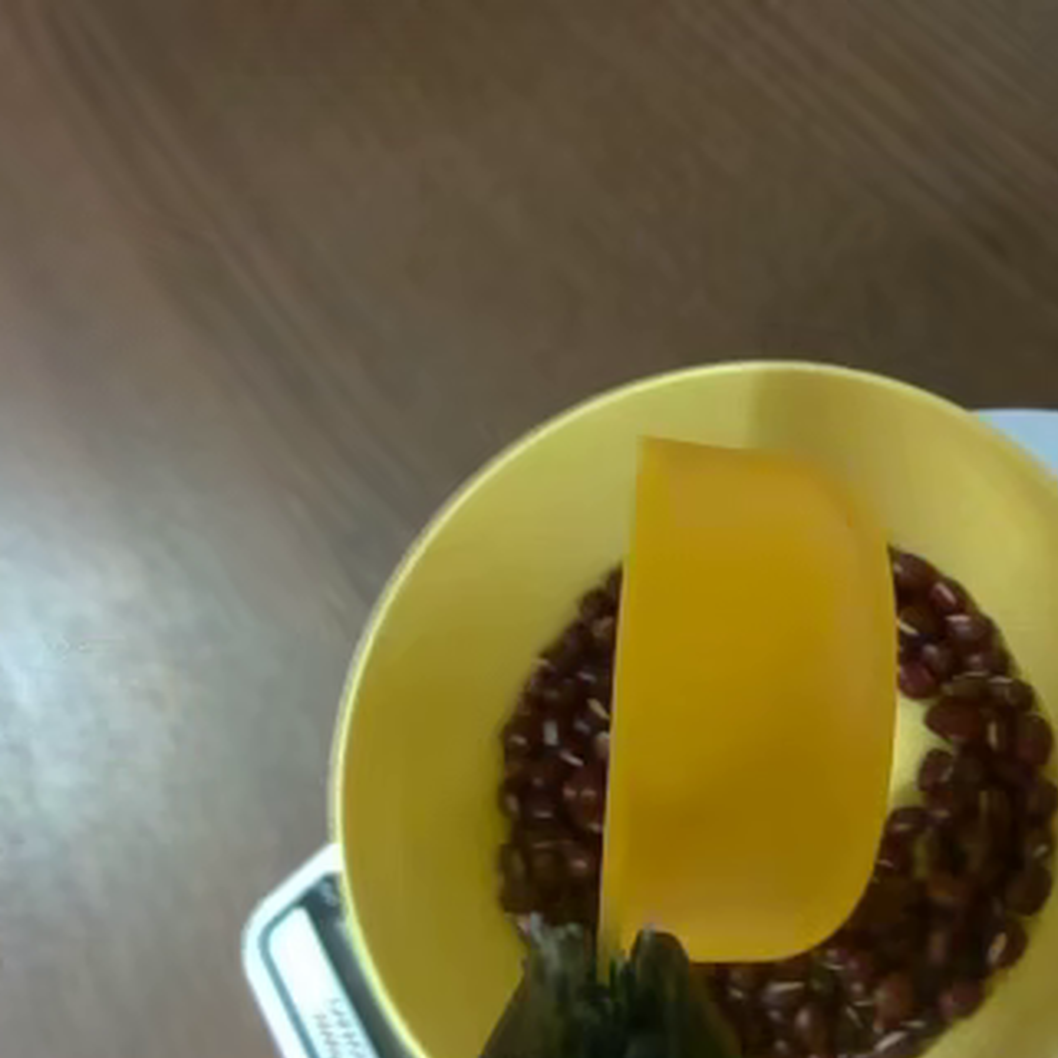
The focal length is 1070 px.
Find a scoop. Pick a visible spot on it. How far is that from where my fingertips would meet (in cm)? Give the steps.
Where the fingertips would meet: at (624, 984), depth ≈ 9.5 cm
Scoop: at (749, 763), depth ≈ 10.9 cm
Forward = object depth − fingertip depth = 10.9 − 9.5 = 1.4 cm
Right of the fingertips ≈ 1.3 cm
Down from the fingertips ≈ -1.7 cm
Distance = √(forward² + right² + down²) = √(1.4² + 1.3² + (-1.7)²) = 2.6 cm
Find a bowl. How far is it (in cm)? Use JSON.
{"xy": [522, 542], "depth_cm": 18.5}
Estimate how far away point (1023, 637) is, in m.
0.175
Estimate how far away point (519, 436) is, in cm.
28.0
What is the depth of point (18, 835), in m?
0.283
